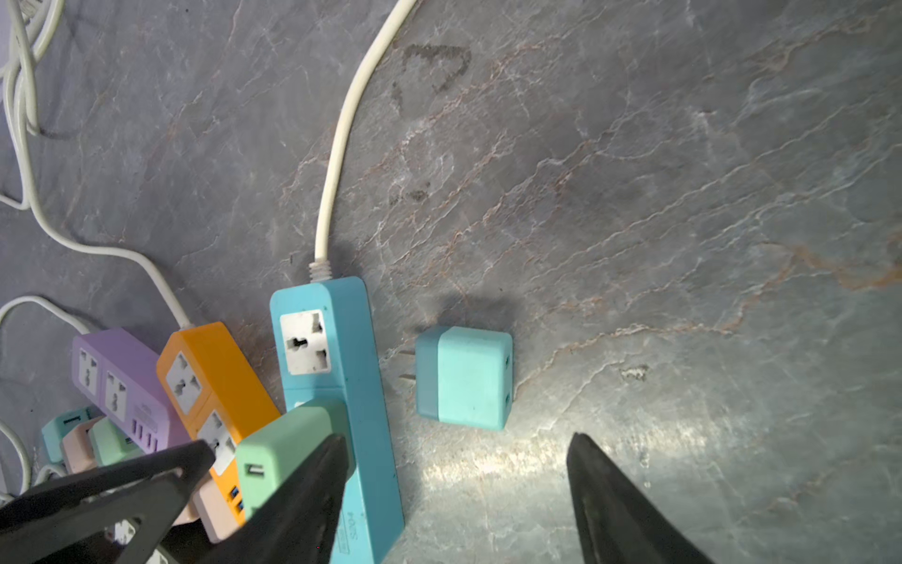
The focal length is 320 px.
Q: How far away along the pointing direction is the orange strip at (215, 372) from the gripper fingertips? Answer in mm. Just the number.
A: 114
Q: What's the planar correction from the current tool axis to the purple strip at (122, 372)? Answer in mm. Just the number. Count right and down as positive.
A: (-278, 103)
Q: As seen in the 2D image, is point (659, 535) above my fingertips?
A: no
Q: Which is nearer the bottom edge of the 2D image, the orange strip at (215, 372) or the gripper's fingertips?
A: the gripper's fingertips
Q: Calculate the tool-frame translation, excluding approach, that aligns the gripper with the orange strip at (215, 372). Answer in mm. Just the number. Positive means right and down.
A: (-171, 76)
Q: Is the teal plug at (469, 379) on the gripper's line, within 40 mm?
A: yes
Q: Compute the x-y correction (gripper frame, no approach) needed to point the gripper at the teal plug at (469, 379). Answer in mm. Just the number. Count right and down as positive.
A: (8, 22)
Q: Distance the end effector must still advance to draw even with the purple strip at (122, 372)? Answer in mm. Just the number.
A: 144
